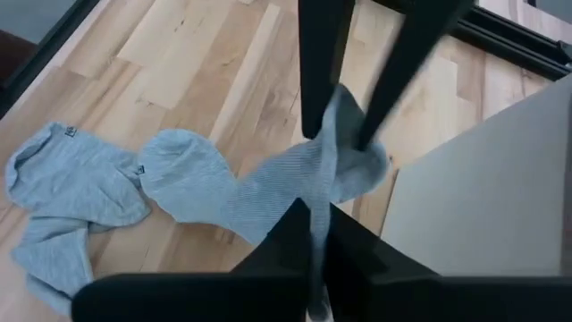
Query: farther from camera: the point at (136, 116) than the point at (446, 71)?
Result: no
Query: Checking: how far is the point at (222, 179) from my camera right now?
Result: Roughly 11.0 inches from the viewpoint.
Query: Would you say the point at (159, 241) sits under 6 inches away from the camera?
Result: no
